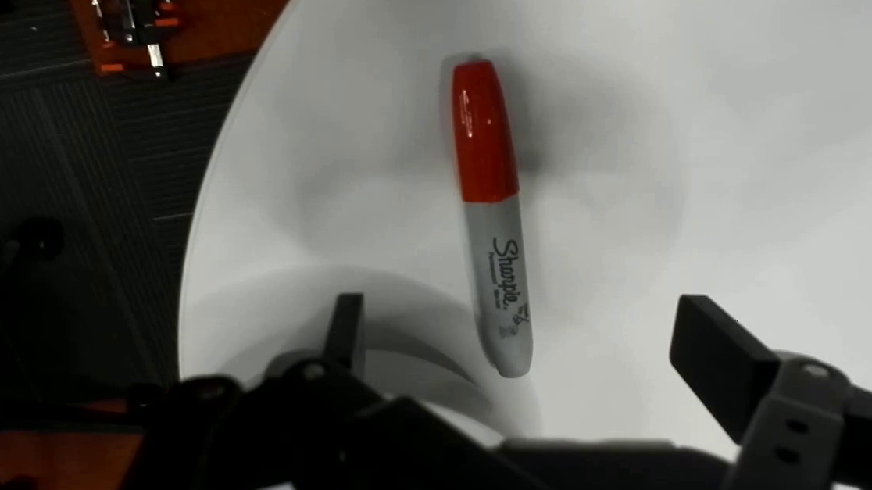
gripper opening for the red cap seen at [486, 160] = 2.0 centimeters
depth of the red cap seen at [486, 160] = 21.2 centimeters
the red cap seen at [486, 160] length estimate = 5.2 centimeters
